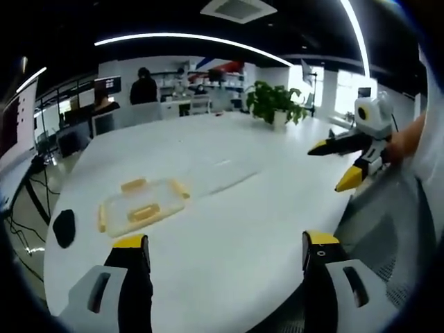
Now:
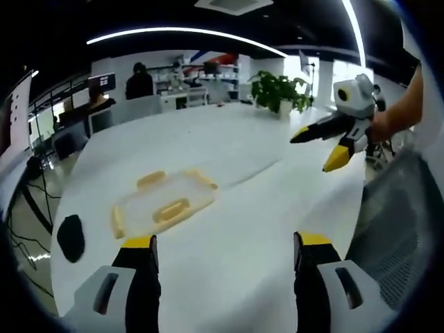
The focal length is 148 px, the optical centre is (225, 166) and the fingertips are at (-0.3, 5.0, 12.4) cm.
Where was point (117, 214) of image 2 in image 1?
[103, 212]
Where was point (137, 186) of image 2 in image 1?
[122, 190]
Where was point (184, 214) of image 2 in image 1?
[156, 216]
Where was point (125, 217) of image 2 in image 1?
[109, 215]
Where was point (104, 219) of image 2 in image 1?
[93, 215]
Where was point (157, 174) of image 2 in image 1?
[139, 181]
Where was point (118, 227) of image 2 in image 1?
[102, 223]
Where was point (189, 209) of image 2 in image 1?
[159, 214]
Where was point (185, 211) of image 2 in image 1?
[156, 215]
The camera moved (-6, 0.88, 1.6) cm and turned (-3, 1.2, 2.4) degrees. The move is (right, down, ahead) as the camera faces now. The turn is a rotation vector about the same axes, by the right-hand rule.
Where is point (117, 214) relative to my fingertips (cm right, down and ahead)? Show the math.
Same point in image 1: (103, 212)
Lens distortion: too large to triangulate
Depth by eye: about 18.8 cm
Right of the camera: about -18.1 cm
Down from the camera: about 8.0 cm
Offset = (right, down, depth) - fingertips = (-18.1, 8.0, 18.8) - (-0.3, 5.0, 12.4) = (-17.8, 3.0, 6.4) cm
Is that point where the fingertips would close? no
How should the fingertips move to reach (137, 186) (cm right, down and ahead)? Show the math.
Same point in image 1: (122, 190)
Lens distortion: too large to triangulate
Depth by eye: about 23.6 cm
Right of the camera: about -16.3 cm
Down from the camera: about 3.7 cm
Offset = (right, down, depth) - fingertips = (-16.3, 3.7, 23.6) - (-0.3, 5.0, 12.4) = (-16.0, -1.3, 11.2) cm
Is that point where the fingertips would close? no
